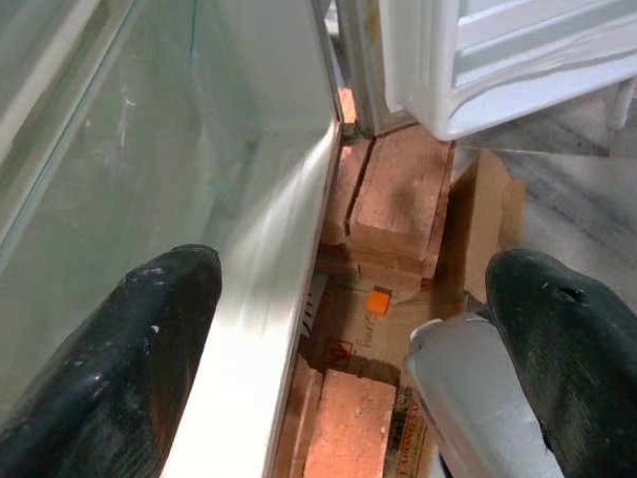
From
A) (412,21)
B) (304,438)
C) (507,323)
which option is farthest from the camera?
(304,438)

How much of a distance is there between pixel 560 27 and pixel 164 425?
1.395 ft

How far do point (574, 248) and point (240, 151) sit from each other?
0.53 metres

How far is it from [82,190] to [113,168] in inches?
1.35

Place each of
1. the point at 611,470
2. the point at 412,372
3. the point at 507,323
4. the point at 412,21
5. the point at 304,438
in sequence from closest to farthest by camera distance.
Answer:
the point at 611,470, the point at 507,323, the point at 412,372, the point at 412,21, the point at 304,438

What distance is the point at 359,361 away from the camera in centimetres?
61.5

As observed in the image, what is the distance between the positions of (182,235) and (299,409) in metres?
0.23

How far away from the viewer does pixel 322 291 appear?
2.177 ft

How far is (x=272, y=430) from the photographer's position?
361 millimetres

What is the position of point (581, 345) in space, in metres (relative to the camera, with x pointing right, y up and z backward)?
(0.041, -0.017, -0.065)

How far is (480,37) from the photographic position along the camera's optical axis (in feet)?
1.07

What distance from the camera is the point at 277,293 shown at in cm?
41.6

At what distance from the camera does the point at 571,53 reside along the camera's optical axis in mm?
372

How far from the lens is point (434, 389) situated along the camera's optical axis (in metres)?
0.24

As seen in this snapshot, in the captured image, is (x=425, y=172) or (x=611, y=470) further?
(x=425, y=172)

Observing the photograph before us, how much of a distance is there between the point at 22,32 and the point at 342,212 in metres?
0.34

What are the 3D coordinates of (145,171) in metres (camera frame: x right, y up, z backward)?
(-0.134, 0.052, -0.329)

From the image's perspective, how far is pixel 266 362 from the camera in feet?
1.27

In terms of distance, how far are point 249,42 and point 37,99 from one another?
0.23 meters

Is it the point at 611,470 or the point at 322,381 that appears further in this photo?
the point at 322,381

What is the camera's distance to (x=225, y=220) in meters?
0.45

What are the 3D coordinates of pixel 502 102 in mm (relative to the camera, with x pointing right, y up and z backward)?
(171, 127, -389)

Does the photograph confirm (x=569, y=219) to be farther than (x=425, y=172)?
Yes
